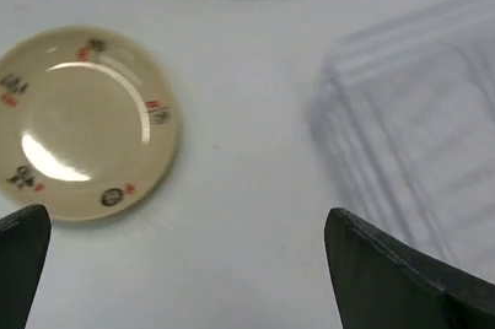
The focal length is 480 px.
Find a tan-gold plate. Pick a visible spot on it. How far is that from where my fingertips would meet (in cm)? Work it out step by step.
Where the fingertips would meet: at (184, 219), depth: about 14.9 cm
Tan-gold plate: at (76, 123), depth: about 38.3 cm
Ahead = object depth - fingertip depth = 38.3 - 14.9 = 23.4 cm
Right of the fingertips: about -9.5 cm
Down from the fingertips: about -4.6 cm
Total distance = sqrt(ahead^2 + right^2 + down^2) = sqrt(23.4^2 + (-9.5)^2 + (-4.6)^2) = 25.7 cm
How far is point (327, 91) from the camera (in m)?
0.423
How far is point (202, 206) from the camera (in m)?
0.389
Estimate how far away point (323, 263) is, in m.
0.395
